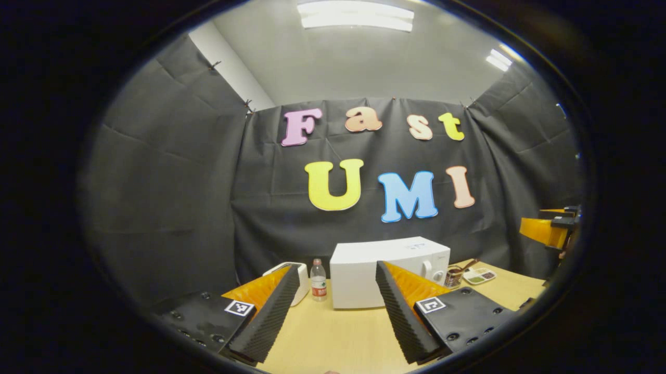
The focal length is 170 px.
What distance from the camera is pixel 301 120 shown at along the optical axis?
1.145 m

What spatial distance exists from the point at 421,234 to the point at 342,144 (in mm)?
804

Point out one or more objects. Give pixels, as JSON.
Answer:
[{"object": "wooden table", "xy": [338, 337]}]

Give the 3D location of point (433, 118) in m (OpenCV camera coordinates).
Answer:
(0.825, -0.666, 1.070)

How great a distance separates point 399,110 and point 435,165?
0.579 meters

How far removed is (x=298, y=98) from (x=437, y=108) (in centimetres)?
219.8

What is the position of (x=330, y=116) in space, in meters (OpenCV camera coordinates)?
(-0.024, -0.630, 1.138)

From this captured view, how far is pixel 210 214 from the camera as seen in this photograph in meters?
0.714

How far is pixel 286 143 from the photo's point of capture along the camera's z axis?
109.2cm

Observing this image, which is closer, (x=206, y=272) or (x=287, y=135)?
(x=206, y=272)

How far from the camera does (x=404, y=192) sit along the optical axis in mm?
916

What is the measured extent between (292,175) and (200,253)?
747 mm

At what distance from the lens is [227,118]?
90.9cm

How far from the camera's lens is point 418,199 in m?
0.896

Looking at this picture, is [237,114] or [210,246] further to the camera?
[237,114]

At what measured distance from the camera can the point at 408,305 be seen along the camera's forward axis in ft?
0.209

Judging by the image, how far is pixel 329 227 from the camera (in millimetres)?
891

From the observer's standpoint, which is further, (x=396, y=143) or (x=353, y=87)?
(x=353, y=87)
